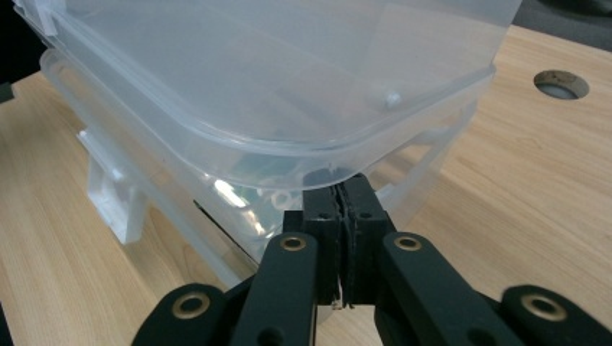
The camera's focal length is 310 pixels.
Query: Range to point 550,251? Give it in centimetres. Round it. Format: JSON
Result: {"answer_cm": 23}
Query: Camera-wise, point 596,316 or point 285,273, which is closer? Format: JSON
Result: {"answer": "point 285,273"}
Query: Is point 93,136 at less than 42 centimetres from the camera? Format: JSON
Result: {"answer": true}
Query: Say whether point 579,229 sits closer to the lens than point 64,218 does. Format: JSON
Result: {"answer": true}
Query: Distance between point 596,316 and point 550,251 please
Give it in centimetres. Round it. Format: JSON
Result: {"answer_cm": 4}
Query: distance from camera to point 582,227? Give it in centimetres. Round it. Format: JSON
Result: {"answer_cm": 24}
